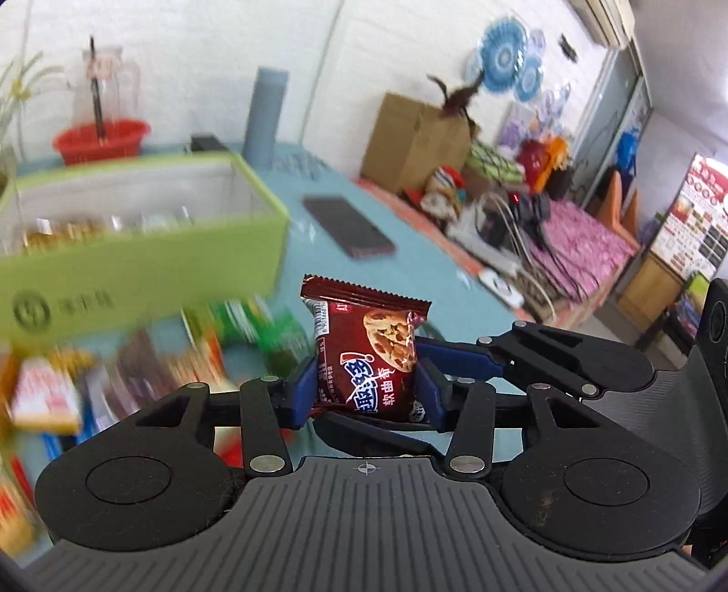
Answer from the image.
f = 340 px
true distance the spot at (x=369, y=218) to the spot at (x=241, y=322) - 12 in
depth at the spot at (x=523, y=211) - 33 in
the spot at (x=513, y=125) ↔ the spot at (x=306, y=379) distance - 58 in
depth of the spot at (x=513, y=125) - 49 in
Euclidean distance the spot at (x=221, y=287) to the spot at (x=523, y=211) - 32 in
the spot at (x=221, y=287) z-depth - 11 in
the spot at (x=306, y=379) camera range - 5 in
the spot at (x=439, y=402) camera distance - 4 in
